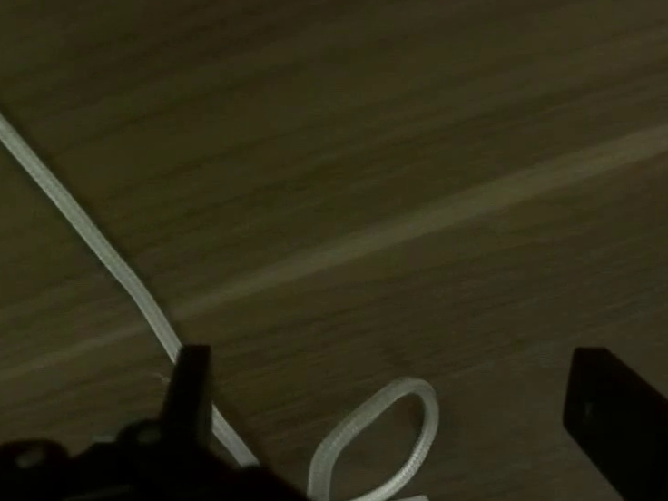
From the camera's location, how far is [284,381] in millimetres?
273

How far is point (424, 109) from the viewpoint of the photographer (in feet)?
0.83

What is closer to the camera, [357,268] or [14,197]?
[14,197]

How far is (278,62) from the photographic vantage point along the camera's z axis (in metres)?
0.23

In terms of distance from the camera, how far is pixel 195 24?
0.738 feet

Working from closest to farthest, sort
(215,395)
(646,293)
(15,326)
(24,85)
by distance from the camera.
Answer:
(24,85) → (15,326) → (215,395) → (646,293)

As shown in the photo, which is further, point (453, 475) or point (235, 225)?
point (453, 475)

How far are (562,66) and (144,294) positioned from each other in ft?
0.59

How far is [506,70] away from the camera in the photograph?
0.848 feet

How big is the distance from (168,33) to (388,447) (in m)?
0.19

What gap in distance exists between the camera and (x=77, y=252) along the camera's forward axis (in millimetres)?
238

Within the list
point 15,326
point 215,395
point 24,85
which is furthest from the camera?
point 215,395

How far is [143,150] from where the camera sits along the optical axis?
0.23 meters

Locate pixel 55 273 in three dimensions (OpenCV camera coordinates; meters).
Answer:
(-0.103, 0.009, 0.238)

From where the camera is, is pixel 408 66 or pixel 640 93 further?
pixel 640 93

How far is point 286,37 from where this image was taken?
0.766 feet

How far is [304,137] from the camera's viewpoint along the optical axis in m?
0.24

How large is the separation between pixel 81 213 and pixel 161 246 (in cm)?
3.1

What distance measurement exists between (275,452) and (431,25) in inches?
7.13

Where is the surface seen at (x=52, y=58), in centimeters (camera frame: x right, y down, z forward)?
(-9.5, -6.4, 21.7)

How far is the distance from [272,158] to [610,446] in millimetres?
148

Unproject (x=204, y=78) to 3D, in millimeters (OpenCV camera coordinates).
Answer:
(-45, -60, 230)

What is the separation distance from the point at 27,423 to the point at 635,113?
0.27m
